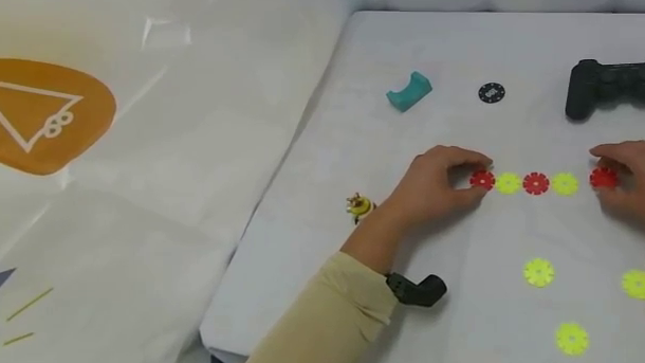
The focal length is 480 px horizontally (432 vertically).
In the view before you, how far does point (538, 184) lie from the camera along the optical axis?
565 mm

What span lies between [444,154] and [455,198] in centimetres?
6.0

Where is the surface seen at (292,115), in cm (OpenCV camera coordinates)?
(-4.2, -10.6, 72.7)

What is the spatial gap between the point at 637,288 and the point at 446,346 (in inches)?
8.35

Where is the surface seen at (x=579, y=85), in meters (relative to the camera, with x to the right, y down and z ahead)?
(0.325, -0.131, 0.558)

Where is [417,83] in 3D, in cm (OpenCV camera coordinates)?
(13.2, -15.5, 68.4)

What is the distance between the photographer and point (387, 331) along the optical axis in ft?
1.863

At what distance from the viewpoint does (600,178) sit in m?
0.523

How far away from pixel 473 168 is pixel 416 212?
4.21 inches

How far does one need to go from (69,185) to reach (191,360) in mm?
302

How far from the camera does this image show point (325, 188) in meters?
0.689

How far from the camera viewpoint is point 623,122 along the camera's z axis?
1.811 feet

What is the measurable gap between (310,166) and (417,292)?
0.902 ft

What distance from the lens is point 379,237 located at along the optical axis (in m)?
0.539

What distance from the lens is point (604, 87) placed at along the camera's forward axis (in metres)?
0.537

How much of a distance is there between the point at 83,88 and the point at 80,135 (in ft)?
0.154

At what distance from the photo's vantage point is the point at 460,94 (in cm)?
66.8

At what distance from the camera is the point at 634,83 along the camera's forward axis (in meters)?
0.515
